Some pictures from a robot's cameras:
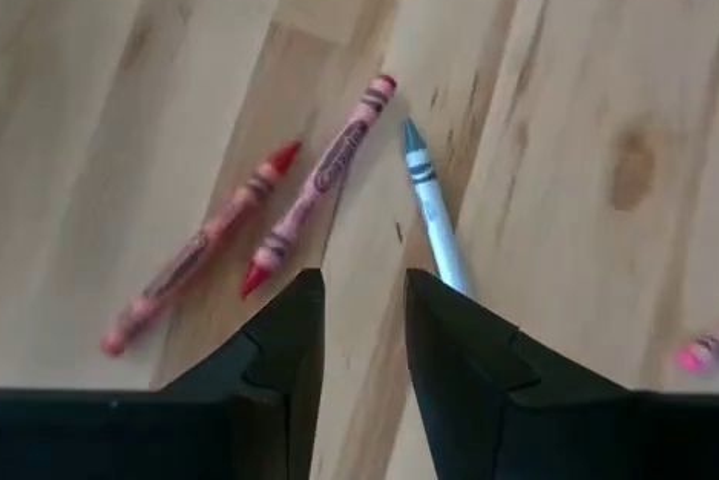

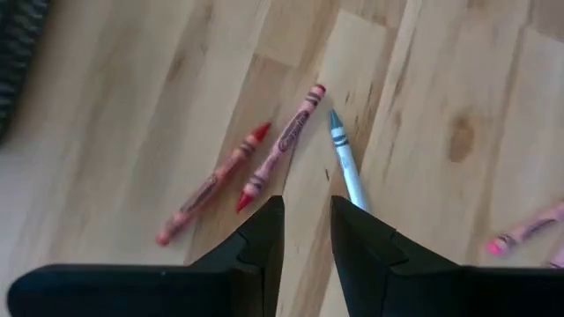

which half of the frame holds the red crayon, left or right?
left

